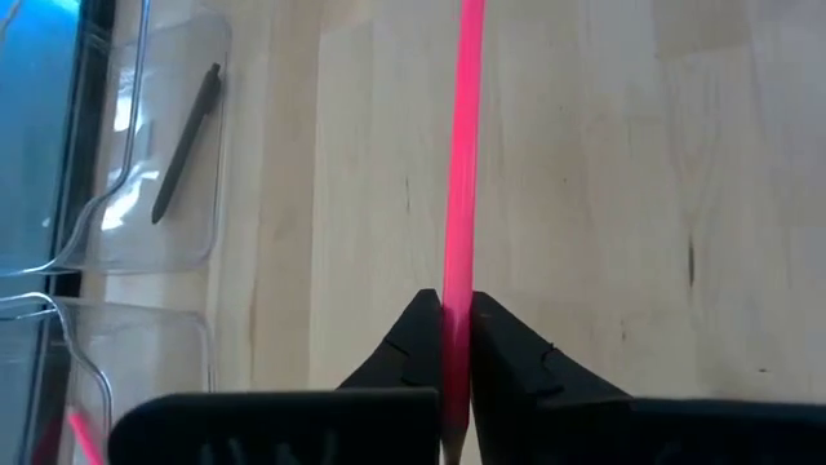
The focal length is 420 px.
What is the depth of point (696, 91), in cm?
24.3
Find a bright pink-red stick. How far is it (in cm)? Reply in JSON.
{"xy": [457, 292], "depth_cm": 9.5}
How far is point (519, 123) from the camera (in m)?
0.274
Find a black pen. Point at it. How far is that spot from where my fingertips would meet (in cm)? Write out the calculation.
Where the fingertips would meet: at (455, 309), depth ≈ 11.0 cm
Black pen: at (211, 85), depth ≈ 35.9 cm
Forward = object depth - fingertip depth = 35.9 - 11.0 = 24.9 cm
Right of the fingertips ≈ -18.8 cm
Down from the fingertips ≈ -14.9 cm
Total distance = sqrt(forward^2 + right^2 + down^2) = sqrt(24.9^2 + (-18.8)^2 + (-14.9)^2) = 34.6 cm
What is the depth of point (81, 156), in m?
0.398
